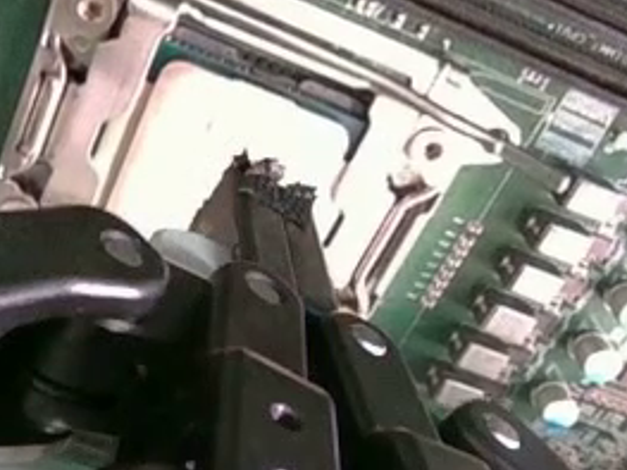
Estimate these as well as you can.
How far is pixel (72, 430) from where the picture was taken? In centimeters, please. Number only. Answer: 10.7
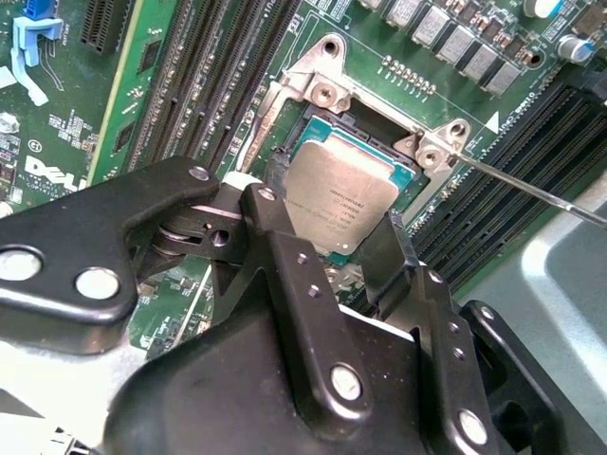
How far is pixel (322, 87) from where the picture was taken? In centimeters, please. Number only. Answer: 12.6
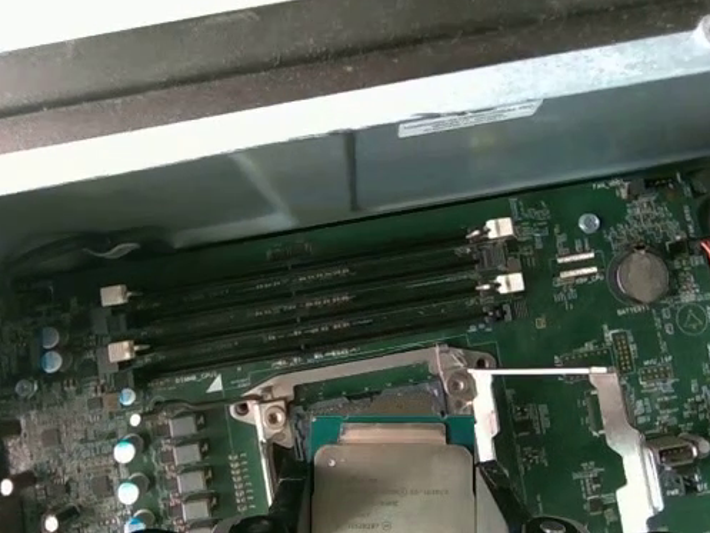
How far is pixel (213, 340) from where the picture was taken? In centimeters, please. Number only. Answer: 21.8
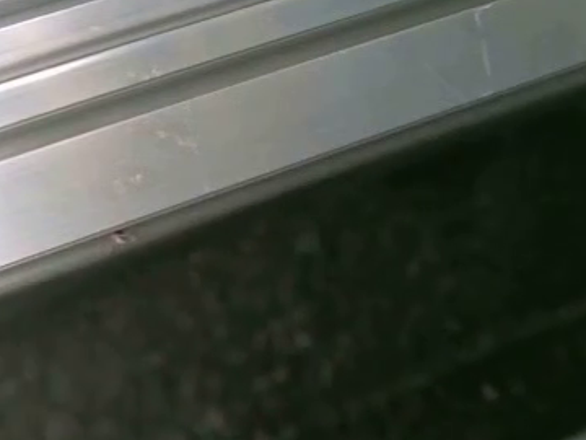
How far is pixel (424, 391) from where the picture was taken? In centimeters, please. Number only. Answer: 17.6
